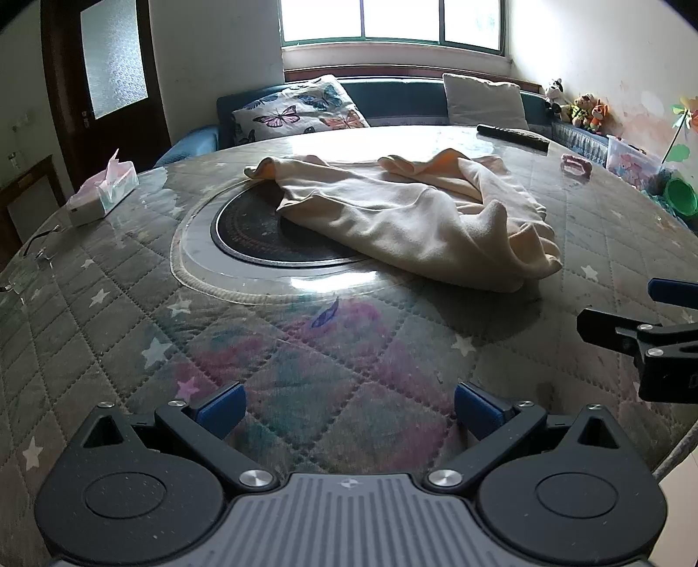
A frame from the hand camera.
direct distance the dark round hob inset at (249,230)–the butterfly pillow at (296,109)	151 cm
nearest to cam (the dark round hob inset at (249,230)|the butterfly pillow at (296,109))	The dark round hob inset
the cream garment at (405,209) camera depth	27 cm
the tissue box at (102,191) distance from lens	36 cm
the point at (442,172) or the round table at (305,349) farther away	The point at (442,172)
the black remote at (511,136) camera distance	56 cm
